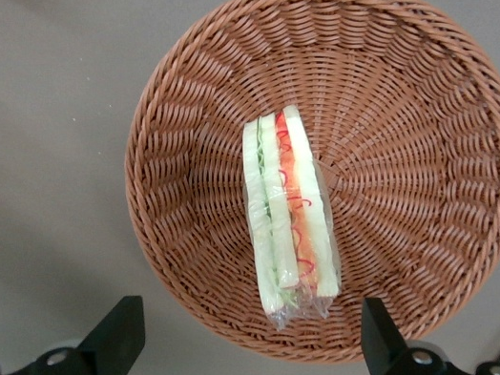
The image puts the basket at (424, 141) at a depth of 305 mm.
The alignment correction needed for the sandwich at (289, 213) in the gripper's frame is 17 mm right and 22 mm up.
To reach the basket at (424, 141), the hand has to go right.
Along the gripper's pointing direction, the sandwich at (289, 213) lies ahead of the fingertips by 77 mm.
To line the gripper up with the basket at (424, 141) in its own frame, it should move 129 mm right and 63 mm up.
